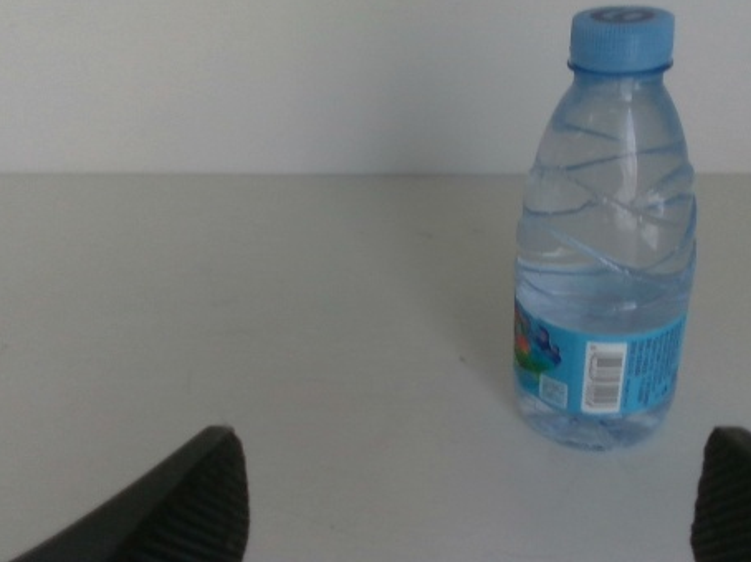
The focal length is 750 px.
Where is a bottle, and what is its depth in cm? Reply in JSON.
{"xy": [606, 230], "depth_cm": 25.0}
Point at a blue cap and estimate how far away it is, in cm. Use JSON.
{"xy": [621, 35], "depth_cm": 21.9}
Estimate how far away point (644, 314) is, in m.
0.261
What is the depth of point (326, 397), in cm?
34.0
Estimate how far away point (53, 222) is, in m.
0.503
